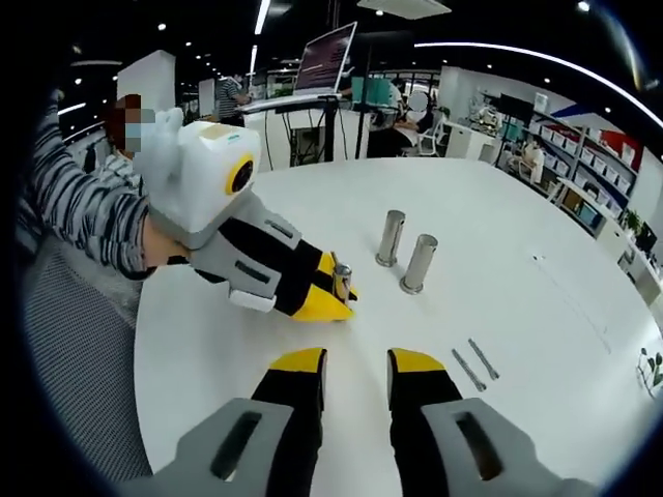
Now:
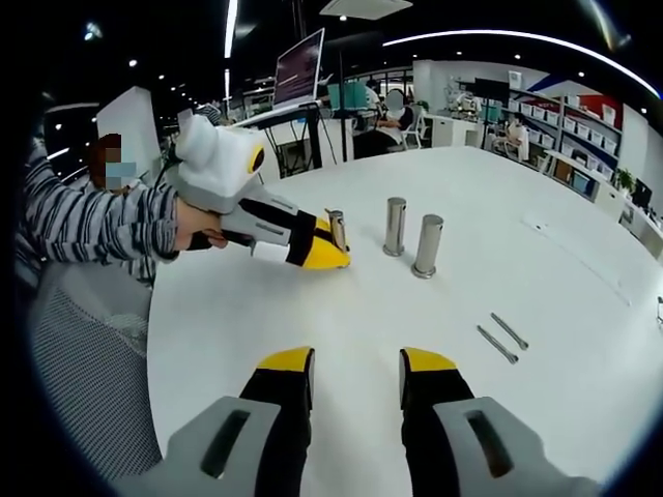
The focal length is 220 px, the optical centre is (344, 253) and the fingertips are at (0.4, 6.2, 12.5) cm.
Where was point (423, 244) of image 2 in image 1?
[415, 261]
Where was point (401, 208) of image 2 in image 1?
[399, 223]
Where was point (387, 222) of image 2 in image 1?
[384, 233]
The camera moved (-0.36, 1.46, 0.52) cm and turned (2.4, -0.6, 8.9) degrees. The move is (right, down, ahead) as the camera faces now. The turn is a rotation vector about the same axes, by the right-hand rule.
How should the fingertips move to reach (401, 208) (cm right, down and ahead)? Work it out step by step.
Match in image 1: (399, 223)
Lens distortion: small
Without the rotation = (399, 223) rotated by (-2.4, 0.6, -8.9) degrees = (397, 224)
Parallax in y = 224 - 208 = 16 px
Pixels from centre = 224 - 253 = -29 px
Depth = (focal length * move down - pixels from centre * move ahead) / parallax = (220 * 1.46 - (-29) * 0.52) / 16 = (321.2 - (-15.08)) / 16 = 336.28 / 16 = 21.0 cm
Right of the camera: about 5.6 cm
Down from the camera: about -4.5 cm
From the fingertips = (right, down, depth) - fingertips = (5.6, -4.5, 21.0) - (0.4, 6.2, 12.5) = (5.2, -10.7, 8.5) cm
Would closing now pinch that exact spot? no
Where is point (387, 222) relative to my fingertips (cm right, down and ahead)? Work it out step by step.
Match in image 1: (384, 233)
Lens distortion: small
Without the rotation = (384, 233) rotated by (-2.4, 0.6, -8.9) degrees = (383, 236)
Parallax in y = 236 - 222 = 14 px
Pixels from centre = 236 - 253 = -17 px
Depth = (focal length * move down - pixels from centre * move ahead) / parallax = (220 * 1.46 - (-17) * 0.52) / 14 = (321.2 - (-8.84)) / 14 = 330.04 / 14 = 23.6 cm
Right of the camera: about 4.7 cm
Down from the camera: about -3.5 cm
From the fingertips = (right, down, depth) - fingertips = (4.7, -3.5, 23.6) - (0.4, 6.2, 12.5) = (4.3, -9.7, 11.1) cm
Would closing now pinch that exact spot? no
